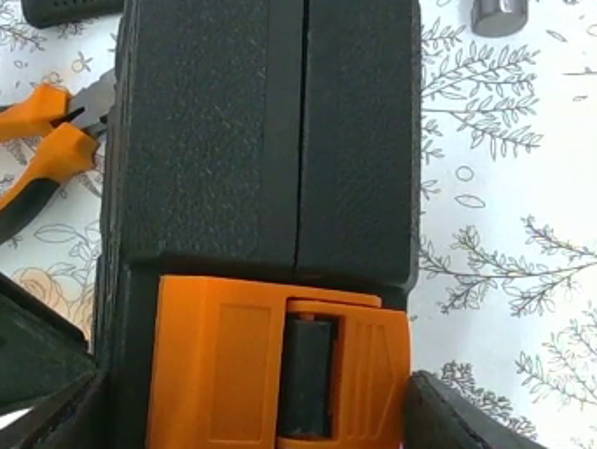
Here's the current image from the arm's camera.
**Question:** What is the depth value of the spot at (425,360)? Answer in a sentence.
**Answer:** The image puts the spot at (425,360) at a depth of 26.2 cm.

**Question:** Guess how far the spot at (531,102) is from the lens. Tell me briefly.
**Answer:** The depth at the spot at (531,102) is 27.6 cm.

**Question:** What is the true 3D distance from the spot at (220,381) to the spot at (531,102)? Answer in a sentence.
**Answer:** Measured in 3D, the distance from the spot at (220,381) to the spot at (531,102) is 20.2 cm.

**Question:** What is the distance between the camera and the spot at (252,346)? Answer in a sentence.
**Answer:** The distance from the camera to the spot at (252,346) is 12.3 cm.

**Question:** Quick one: depth of the spot at (140,166)? Answer in a sentence.
**Answer:** From where the picture was taken, the spot at (140,166) is about 12.8 cm away.

**Question:** Could you work out the distance between the spot at (140,166) and the spot at (163,407)? Answer in a sentence.
**Answer:** Measured point to point, the spot at (140,166) and the spot at (163,407) are 4.5 cm apart.

